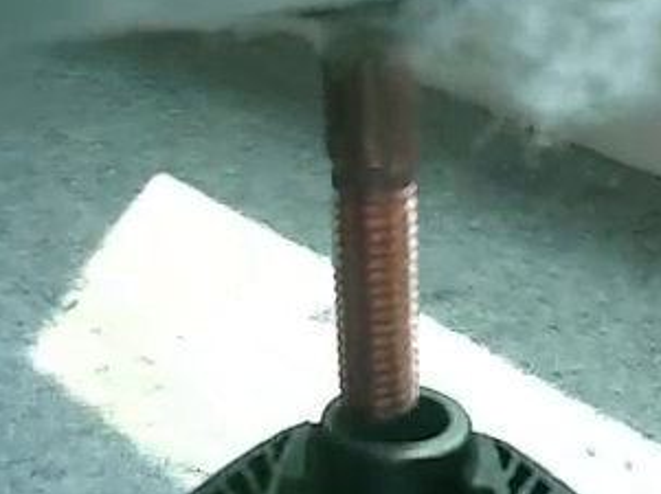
Could you tell me how far apart the spot at column 618, row 200 and the spot at column 609, row 376 really are?
A: 0.151 m
B: 0.072 m
A
Could you tell me how far apart the spot at column 536, row 367 and the spot at column 572, row 137 really are?
A: 0.147 m
B: 0.223 m
B
Could you tell me how far apart the spot at column 295, row 457 and the spot at column 104, row 416 really are?
A: 0.233 m
B: 0.480 m
A
